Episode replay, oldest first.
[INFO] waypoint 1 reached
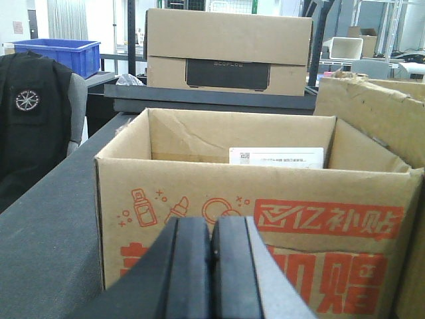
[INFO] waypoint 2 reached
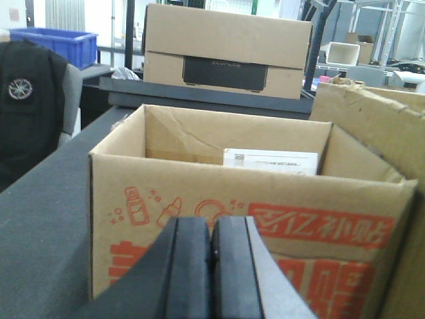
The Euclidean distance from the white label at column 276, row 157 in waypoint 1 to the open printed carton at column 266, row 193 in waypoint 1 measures 5.6 in.
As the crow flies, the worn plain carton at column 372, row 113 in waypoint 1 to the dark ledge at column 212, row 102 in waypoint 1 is 25.8 in.
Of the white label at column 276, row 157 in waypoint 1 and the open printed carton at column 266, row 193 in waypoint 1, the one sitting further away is the white label.
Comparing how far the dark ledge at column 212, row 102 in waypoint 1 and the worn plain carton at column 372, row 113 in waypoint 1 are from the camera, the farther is the dark ledge.
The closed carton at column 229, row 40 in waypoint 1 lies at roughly 35.9 in from the camera.
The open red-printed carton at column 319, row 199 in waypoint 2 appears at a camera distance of 8.1 in.
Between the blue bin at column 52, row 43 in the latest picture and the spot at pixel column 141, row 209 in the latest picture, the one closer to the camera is the spot at pixel column 141, row 209 in the latest picture.
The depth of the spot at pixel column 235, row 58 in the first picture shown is 36.4 in.
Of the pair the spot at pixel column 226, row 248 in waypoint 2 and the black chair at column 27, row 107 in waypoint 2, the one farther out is the black chair at column 27, row 107 in waypoint 2.
